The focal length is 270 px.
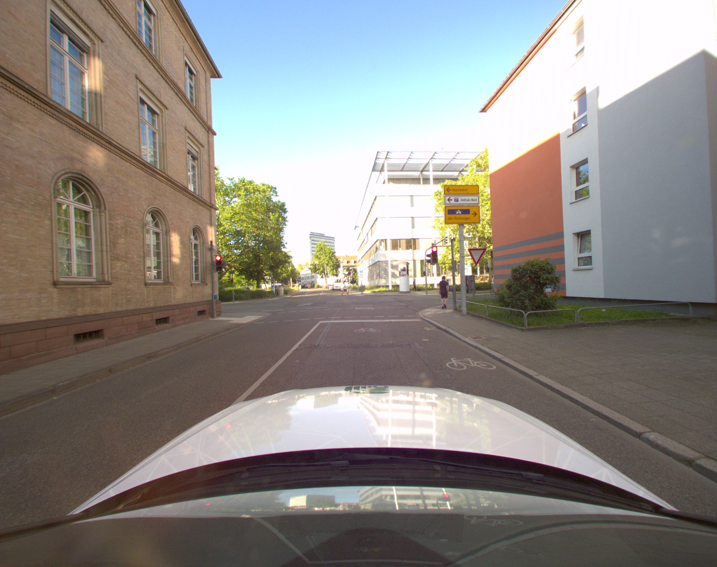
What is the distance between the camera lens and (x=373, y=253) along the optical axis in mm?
54549

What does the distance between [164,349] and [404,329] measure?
274 inches

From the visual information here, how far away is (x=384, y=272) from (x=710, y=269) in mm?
40424

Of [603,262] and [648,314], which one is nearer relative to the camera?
[648,314]

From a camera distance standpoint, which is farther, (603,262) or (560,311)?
(603,262)

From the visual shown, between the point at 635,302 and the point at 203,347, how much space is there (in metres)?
13.9

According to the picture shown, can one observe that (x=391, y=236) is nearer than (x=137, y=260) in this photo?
No

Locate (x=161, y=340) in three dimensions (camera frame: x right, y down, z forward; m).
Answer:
(-6.02, 1.72, 8.43)

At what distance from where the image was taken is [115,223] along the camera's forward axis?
8.33 metres

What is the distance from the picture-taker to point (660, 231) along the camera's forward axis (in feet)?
26.7

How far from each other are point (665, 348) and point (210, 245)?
660 inches

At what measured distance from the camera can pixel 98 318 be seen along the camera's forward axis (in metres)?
7.51

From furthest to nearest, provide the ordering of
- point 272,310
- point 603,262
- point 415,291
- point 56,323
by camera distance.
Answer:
point 415,291 → point 272,310 → point 603,262 → point 56,323

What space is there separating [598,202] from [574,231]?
4.46ft

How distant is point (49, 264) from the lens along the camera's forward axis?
6.40m

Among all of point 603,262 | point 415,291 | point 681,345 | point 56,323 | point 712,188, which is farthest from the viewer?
point 415,291

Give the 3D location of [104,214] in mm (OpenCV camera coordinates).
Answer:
(-7335, -1980, 7960)

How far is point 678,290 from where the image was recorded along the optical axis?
25.4 ft

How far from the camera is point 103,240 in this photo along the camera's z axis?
26.1 feet

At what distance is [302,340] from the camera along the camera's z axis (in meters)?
7.56

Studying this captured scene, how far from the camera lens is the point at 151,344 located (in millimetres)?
7907

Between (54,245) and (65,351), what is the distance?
2496mm

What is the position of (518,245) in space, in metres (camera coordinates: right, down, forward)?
(8.77, -2.05, 14.61)
